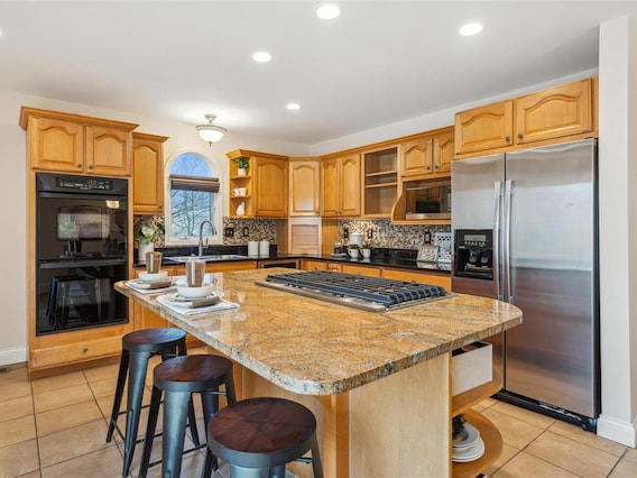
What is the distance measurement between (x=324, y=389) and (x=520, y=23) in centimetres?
265

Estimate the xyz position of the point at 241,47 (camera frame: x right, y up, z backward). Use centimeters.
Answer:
(-56, 138, -267)

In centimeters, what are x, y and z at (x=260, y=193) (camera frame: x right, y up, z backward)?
(-77, 60, -493)

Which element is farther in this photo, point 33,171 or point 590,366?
point 33,171

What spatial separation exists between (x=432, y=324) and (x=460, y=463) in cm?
60

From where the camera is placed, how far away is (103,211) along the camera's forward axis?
11.2ft

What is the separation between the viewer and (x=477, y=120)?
316cm

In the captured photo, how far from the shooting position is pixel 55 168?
3.19 m

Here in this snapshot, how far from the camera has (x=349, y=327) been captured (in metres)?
1.31

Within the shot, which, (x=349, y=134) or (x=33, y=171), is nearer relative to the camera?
(x=33, y=171)

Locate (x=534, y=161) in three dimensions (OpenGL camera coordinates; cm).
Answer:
(155, 56, -275)

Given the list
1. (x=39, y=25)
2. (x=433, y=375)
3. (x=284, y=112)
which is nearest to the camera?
(x=433, y=375)

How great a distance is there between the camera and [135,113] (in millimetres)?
4145

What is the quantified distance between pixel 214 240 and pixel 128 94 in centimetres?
201

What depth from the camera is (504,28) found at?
8.14ft

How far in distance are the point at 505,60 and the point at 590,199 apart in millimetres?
1248

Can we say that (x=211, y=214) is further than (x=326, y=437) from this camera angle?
Yes

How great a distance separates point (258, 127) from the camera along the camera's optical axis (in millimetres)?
4799

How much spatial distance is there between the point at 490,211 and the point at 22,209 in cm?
425

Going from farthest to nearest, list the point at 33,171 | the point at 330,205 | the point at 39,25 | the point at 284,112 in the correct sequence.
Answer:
the point at 330,205 → the point at 284,112 → the point at 33,171 → the point at 39,25

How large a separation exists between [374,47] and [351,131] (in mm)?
2421

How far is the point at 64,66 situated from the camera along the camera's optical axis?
2.91 meters

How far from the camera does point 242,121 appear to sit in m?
4.52
